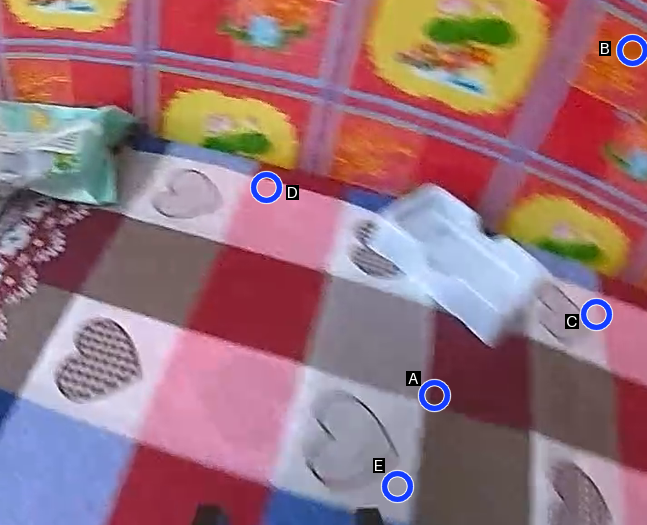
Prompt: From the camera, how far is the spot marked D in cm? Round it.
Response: 42

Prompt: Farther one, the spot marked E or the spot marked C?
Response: spot marked C

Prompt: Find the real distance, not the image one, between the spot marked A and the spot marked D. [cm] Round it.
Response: 20

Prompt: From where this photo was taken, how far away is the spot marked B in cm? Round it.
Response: 31

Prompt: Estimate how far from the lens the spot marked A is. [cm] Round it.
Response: 31

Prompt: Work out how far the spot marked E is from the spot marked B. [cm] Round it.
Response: 32

